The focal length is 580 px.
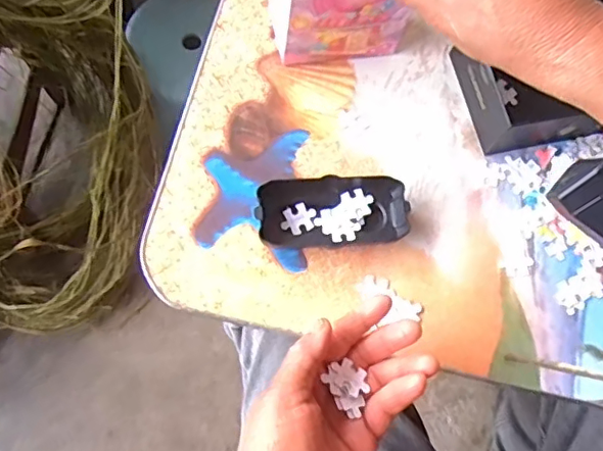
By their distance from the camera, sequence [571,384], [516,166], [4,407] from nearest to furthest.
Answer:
[571,384] < [516,166] < [4,407]

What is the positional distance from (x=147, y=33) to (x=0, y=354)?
526mm

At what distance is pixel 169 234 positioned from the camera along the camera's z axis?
43.0 cm

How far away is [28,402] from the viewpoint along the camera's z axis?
0.868 m

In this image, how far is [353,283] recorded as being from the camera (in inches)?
17.14

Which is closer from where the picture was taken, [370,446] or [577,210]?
[577,210]

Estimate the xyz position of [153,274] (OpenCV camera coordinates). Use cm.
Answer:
(-10.7, 3.6, 42.0)

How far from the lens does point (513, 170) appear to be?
47.1 cm

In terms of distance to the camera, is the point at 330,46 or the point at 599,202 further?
the point at 330,46

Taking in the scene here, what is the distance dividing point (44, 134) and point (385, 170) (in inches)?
26.90

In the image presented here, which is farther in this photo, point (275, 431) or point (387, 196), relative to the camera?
point (387, 196)

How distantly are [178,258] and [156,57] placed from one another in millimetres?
506

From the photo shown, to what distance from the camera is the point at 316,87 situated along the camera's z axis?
48.0 cm

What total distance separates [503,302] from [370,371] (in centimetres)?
13.9

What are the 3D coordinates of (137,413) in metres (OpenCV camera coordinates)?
(-0.239, 0.275, 0.848)

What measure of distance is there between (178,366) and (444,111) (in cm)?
63.9

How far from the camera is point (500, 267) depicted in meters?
0.448

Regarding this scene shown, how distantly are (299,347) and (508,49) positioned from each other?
7.57 inches

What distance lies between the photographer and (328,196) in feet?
1.455

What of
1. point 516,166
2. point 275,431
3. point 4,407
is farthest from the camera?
point 4,407

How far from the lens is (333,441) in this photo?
0.340 metres

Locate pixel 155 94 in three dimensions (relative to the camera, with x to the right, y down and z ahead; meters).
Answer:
(-0.209, -0.189, 0.835)

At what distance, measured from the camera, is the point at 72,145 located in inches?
35.30
